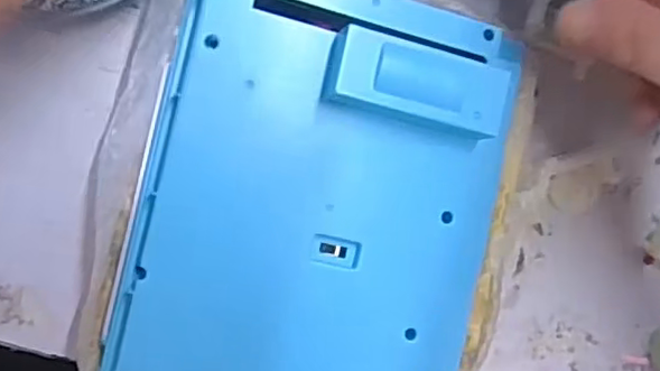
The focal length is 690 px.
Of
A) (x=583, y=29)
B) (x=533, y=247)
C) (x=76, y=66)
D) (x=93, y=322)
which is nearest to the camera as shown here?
(x=583, y=29)

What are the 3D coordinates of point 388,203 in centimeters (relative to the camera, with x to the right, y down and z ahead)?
(2.1, 0.7, 24.9)

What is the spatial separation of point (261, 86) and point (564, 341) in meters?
0.20

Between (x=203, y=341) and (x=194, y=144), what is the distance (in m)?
0.07

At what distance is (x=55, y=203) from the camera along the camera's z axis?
283 millimetres

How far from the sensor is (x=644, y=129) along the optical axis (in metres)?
0.32

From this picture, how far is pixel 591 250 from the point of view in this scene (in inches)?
13.09

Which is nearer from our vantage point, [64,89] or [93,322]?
[93,322]

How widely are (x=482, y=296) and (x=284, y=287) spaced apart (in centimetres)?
8.5

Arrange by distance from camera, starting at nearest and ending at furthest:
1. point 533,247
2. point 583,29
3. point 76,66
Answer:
point 583,29, point 76,66, point 533,247

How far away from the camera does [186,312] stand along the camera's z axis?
0.23m

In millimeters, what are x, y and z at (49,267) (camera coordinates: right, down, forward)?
(-116, 34, 283)

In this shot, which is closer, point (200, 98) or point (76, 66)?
point (200, 98)

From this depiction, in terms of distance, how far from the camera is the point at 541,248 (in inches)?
12.89

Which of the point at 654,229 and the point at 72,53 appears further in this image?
the point at 654,229

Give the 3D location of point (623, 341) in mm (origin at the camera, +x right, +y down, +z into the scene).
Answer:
(143, 76, 339)

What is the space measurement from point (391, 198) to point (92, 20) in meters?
0.14

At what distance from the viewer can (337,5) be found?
24.4 cm

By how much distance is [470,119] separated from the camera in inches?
9.40

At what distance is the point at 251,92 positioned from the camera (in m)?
0.24

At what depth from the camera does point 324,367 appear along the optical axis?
0.25 metres

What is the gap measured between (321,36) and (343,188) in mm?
54

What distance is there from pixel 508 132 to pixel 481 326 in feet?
0.26
